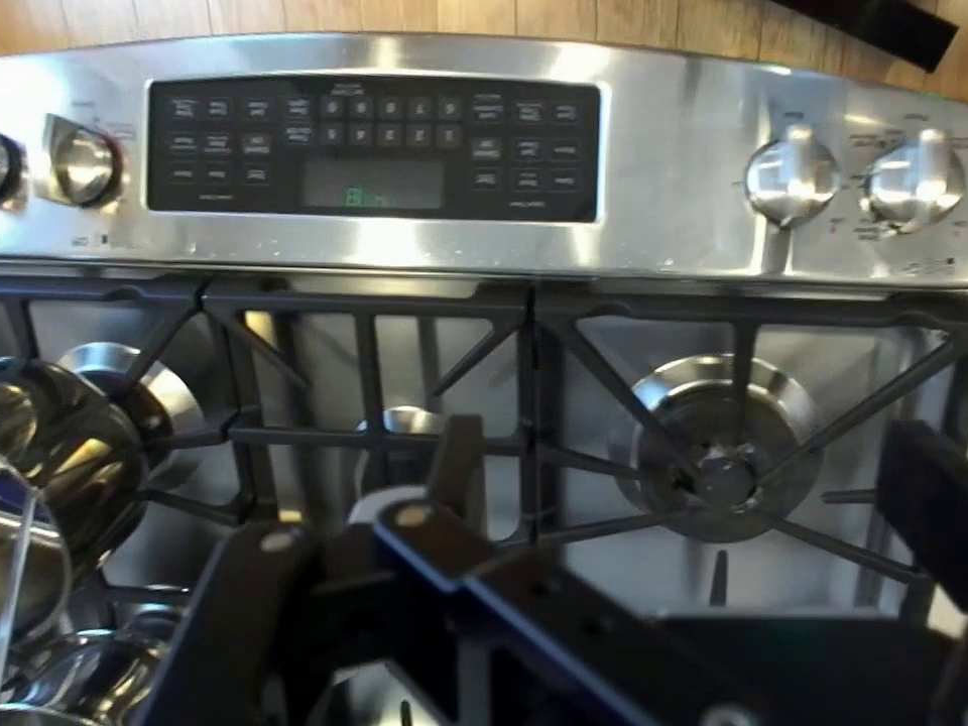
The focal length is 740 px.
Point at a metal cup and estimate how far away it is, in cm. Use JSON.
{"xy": [8, 432], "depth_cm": 43.3}
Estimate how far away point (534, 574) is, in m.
0.09
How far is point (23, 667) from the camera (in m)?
0.54
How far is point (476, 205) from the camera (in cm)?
46.0
